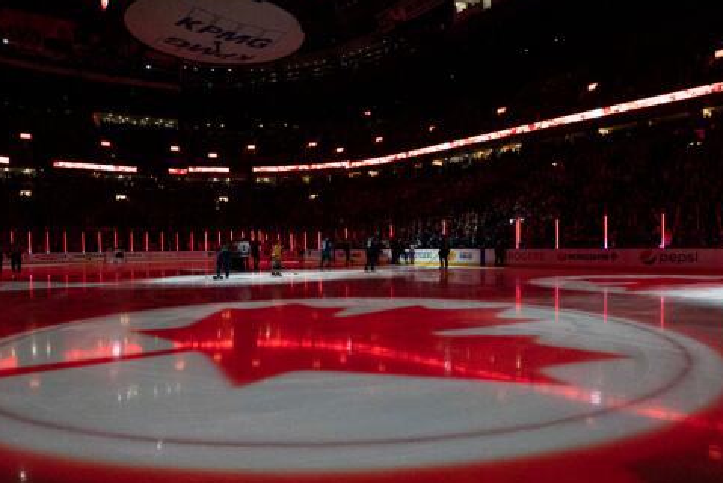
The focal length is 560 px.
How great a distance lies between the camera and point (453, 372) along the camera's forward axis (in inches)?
204

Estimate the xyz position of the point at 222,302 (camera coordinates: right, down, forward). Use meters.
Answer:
(-2.68, 1.16, 10.55)

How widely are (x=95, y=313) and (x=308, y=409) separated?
633 centimetres

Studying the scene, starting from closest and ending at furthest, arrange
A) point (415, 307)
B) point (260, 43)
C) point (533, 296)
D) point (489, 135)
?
point (415, 307), point (533, 296), point (260, 43), point (489, 135)

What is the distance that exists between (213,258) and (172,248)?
4889 millimetres

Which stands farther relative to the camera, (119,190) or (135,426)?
(119,190)

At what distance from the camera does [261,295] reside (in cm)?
1222

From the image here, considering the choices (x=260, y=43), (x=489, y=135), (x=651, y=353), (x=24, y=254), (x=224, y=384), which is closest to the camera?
(x=224, y=384)

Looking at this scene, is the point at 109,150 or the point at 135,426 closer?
the point at 135,426

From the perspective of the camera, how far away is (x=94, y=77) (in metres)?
35.7

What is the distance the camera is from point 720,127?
26.8 metres

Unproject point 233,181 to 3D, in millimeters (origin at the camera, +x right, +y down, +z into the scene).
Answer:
(-10817, -4964, 45515)

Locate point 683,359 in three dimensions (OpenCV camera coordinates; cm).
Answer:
(285, 105, 595)

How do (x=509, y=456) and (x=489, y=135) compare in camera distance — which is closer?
(x=509, y=456)

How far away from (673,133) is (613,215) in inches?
232

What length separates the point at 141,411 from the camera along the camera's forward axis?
12.3ft

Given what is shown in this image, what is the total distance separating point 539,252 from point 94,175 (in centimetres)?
3075

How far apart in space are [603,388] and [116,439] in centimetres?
355

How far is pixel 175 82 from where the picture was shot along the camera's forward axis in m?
40.6

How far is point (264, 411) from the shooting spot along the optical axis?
12.6 ft

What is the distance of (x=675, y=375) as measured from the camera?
5289mm

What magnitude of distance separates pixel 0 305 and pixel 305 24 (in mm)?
9861

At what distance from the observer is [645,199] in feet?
84.4
